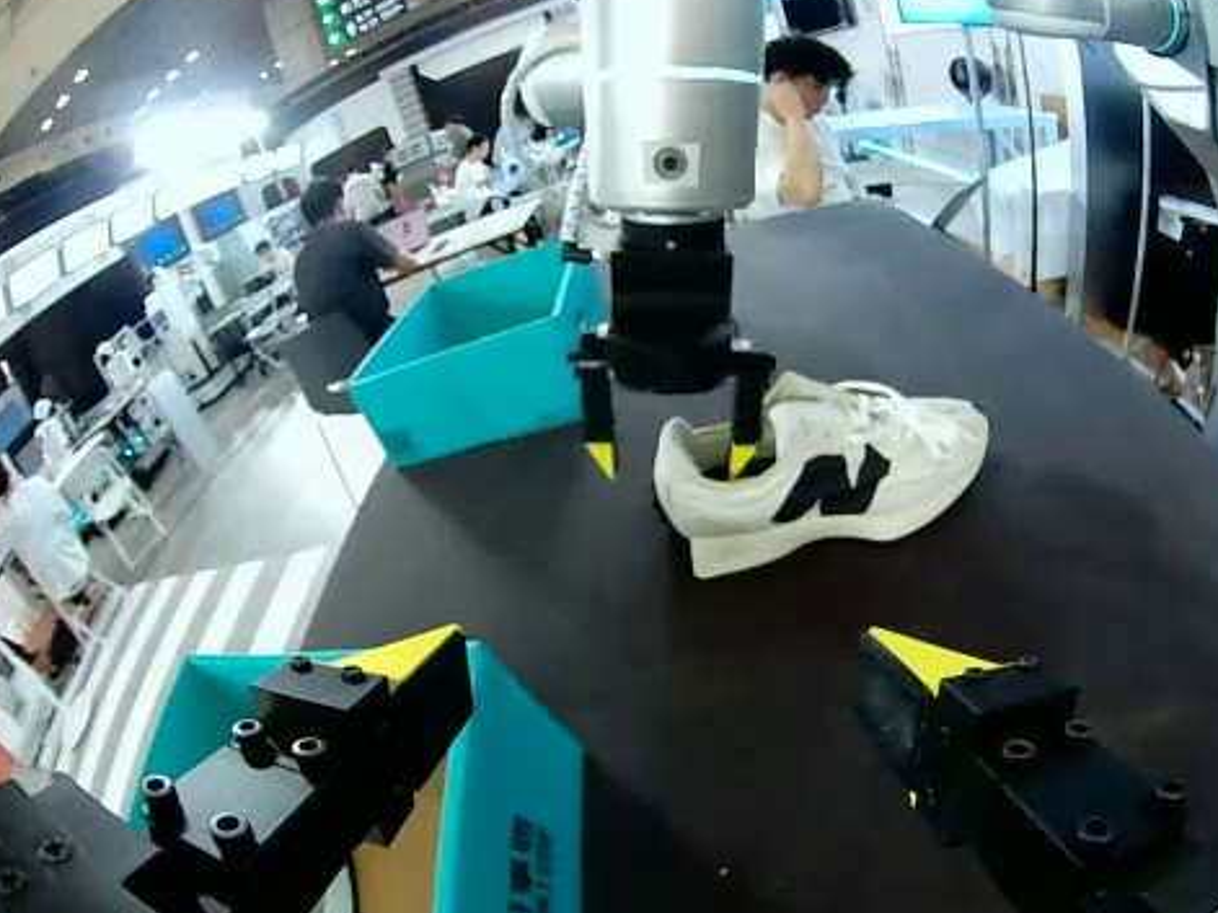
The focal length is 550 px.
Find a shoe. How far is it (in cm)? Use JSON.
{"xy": [865, 461], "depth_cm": 39.2}
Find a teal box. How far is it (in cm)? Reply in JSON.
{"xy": [474, 371], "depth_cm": 61.4}
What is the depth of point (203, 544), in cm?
220.1
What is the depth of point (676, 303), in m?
0.297
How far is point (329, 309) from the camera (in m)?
1.684
